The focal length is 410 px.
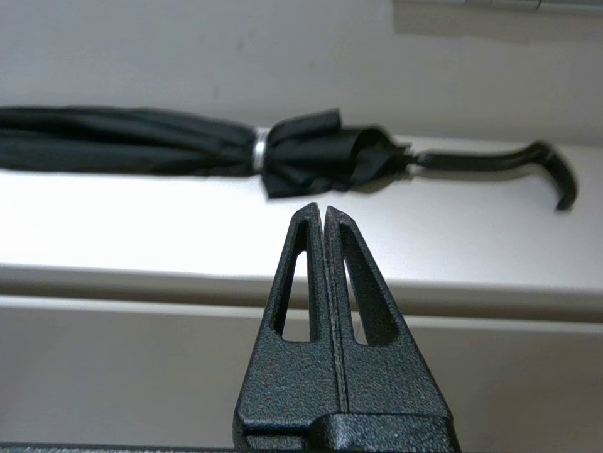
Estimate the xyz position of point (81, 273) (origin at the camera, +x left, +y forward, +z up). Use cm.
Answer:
(19.5, 35.3, -4.2)

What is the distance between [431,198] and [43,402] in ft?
1.748

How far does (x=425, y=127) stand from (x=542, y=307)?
314 millimetres

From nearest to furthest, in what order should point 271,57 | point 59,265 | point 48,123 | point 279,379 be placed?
1. point 279,379
2. point 59,265
3. point 48,123
4. point 271,57

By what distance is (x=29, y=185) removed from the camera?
42.7cm

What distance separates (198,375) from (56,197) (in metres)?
0.244

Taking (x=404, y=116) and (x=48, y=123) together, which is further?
(x=404, y=116)

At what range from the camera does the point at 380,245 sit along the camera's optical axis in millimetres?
393

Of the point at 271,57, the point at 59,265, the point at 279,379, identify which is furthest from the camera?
the point at 271,57

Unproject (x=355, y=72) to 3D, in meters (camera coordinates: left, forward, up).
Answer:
(-0.072, 0.549, 0.206)

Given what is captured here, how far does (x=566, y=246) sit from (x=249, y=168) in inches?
13.26

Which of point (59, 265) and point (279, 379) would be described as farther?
point (59, 265)

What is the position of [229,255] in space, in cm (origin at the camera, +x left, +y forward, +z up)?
(6.6, 37.1, -2.6)

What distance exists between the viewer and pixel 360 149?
44.1cm

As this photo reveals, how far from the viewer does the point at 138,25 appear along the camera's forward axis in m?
0.512

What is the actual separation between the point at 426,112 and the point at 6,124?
1.718 ft

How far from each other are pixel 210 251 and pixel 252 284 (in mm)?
52

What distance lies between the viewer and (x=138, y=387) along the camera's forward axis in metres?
0.470

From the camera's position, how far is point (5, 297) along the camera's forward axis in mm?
376

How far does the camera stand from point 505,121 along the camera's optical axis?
590 mm

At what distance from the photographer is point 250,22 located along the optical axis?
1.672ft

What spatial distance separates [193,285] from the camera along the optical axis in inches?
14.18

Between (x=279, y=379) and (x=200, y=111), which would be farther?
(x=200, y=111)
